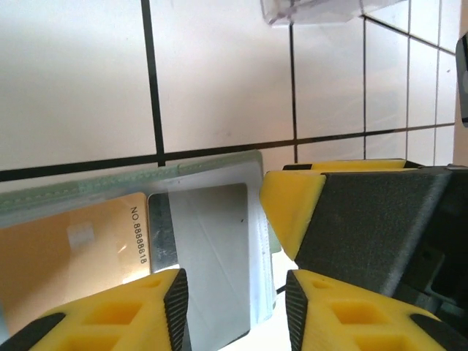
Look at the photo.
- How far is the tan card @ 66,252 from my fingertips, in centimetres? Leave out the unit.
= 6.4
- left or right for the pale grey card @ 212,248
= left
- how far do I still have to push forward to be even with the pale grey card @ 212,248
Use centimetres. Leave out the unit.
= 5.3
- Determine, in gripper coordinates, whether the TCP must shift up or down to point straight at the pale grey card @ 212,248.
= down
